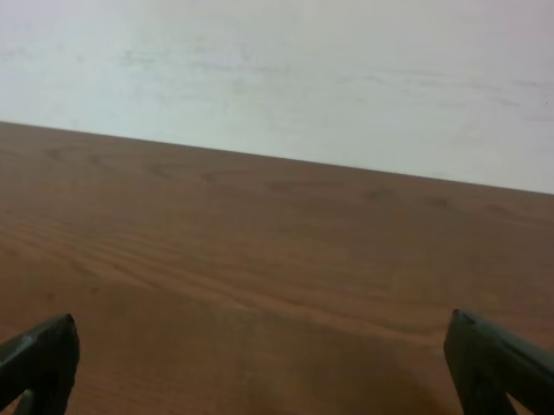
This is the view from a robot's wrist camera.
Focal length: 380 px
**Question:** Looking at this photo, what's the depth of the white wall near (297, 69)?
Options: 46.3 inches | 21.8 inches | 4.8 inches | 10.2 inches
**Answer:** 21.8 inches

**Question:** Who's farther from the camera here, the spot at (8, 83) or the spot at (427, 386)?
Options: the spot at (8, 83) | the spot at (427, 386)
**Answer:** the spot at (8, 83)

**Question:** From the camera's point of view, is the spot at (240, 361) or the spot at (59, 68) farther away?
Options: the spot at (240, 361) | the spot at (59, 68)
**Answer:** the spot at (59, 68)

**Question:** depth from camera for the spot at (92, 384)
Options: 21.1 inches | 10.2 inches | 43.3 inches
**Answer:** 10.2 inches

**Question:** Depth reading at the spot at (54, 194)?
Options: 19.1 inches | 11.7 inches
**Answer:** 19.1 inches

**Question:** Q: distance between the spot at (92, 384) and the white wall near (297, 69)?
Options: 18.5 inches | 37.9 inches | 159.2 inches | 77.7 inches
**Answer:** 18.5 inches

